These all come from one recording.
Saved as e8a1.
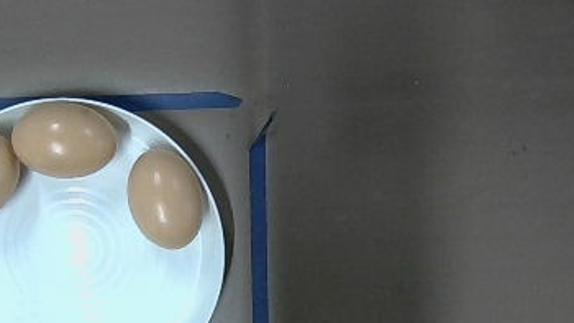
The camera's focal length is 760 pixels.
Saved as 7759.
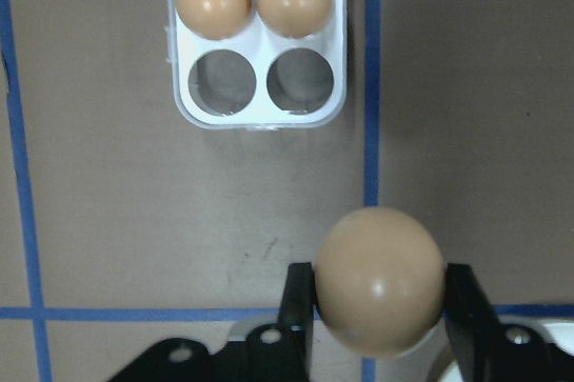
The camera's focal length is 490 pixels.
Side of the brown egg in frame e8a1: left.
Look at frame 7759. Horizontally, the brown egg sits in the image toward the right.
